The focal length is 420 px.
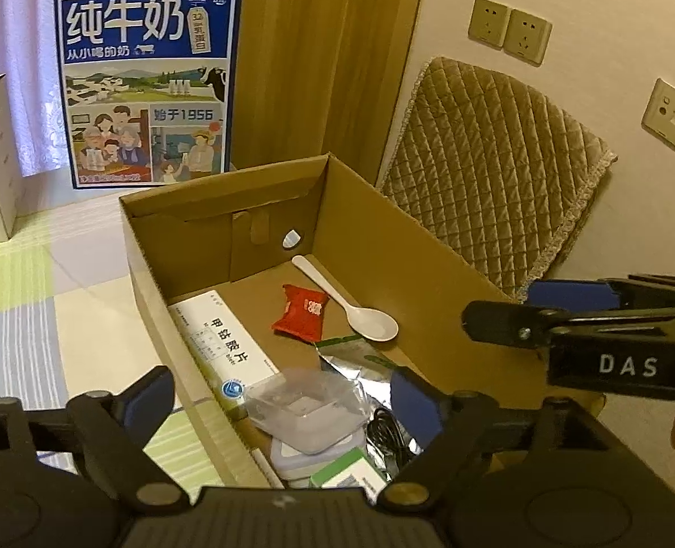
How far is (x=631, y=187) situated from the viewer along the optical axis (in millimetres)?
568

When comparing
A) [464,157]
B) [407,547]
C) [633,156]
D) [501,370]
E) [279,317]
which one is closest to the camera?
[407,547]

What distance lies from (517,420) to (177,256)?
13.52 inches

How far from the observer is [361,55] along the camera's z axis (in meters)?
0.765

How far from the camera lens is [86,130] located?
45.3 cm

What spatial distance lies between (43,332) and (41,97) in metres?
1.131

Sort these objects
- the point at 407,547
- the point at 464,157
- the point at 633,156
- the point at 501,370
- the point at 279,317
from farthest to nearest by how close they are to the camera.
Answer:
1. the point at 464,157
2. the point at 633,156
3. the point at 279,317
4. the point at 501,370
5. the point at 407,547

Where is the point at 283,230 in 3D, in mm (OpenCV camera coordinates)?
(-56, -45, 432)

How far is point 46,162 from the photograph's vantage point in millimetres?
1170

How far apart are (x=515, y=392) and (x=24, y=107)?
145.3cm

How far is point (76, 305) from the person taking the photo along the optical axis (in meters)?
0.363

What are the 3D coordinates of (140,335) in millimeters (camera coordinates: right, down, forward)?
(-180, 58, 358)

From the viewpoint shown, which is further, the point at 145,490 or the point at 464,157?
the point at 464,157

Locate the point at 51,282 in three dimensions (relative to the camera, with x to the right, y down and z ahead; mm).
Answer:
(-302, 9, 375)

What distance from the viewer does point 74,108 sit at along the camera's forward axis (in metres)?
0.428

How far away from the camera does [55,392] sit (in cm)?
29.0

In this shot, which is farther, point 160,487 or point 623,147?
point 623,147

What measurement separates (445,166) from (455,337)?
53.0 centimetres

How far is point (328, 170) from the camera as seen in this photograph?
41.4 cm

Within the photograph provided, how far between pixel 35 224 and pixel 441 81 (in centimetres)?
73.1

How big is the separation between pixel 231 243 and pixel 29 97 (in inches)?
45.79

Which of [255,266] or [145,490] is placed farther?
[255,266]

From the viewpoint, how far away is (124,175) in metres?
0.513
